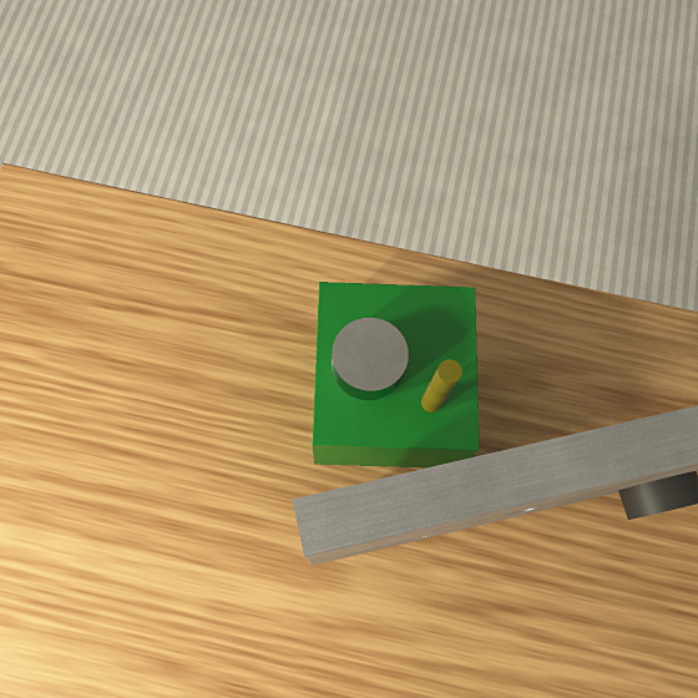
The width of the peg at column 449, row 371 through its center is 1.1 centimetres.
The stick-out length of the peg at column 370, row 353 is 2.1 centimetres.
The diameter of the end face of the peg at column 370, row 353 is 3.8 centimetres.
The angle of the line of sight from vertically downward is 17 degrees.
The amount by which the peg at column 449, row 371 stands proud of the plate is 6.0 centimetres.
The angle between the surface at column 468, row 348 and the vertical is 90 degrees.
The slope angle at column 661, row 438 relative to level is 0 degrees.
